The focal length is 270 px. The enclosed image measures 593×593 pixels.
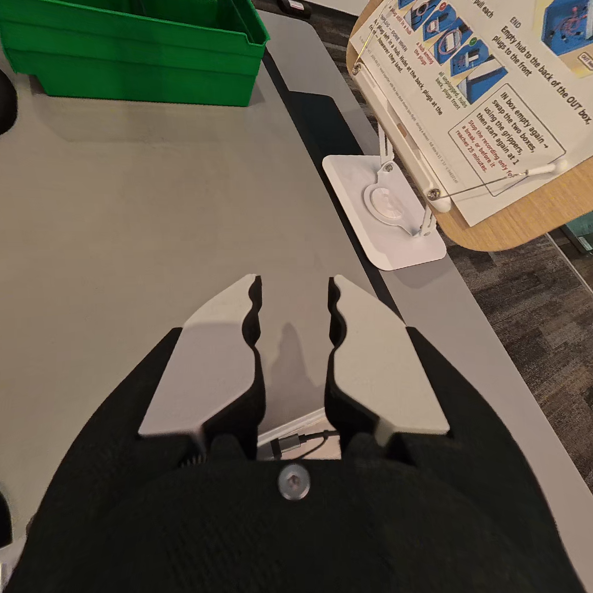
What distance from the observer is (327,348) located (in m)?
0.317

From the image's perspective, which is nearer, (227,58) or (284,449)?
(284,449)

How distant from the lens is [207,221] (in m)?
0.335

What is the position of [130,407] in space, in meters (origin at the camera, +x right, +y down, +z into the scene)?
(-0.042, 0.028, 0.068)

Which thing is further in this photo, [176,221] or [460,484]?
[176,221]

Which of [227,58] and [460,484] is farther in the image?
[227,58]

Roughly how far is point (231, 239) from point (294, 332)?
13.9 centimetres

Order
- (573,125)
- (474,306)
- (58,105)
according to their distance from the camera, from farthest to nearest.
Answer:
(474,306) > (58,105) > (573,125)

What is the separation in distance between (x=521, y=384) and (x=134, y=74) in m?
0.670

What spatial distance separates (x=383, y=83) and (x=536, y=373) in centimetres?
173.6

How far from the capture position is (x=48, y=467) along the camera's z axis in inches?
8.12

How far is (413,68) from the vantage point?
0.936ft

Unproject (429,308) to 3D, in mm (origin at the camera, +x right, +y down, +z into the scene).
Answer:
(193, 17, 392)

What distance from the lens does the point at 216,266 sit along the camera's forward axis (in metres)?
0.314

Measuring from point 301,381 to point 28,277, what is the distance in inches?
11.00

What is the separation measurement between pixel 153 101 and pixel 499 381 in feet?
2.067

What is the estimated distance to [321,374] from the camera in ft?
0.993

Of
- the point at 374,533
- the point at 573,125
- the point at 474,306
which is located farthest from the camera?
the point at 474,306

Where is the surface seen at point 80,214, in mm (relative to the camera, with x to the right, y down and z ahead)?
(-232, -88, 290)

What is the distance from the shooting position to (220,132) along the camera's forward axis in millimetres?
404

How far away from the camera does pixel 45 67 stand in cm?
30.6

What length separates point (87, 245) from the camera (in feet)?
0.916

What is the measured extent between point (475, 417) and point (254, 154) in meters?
0.434
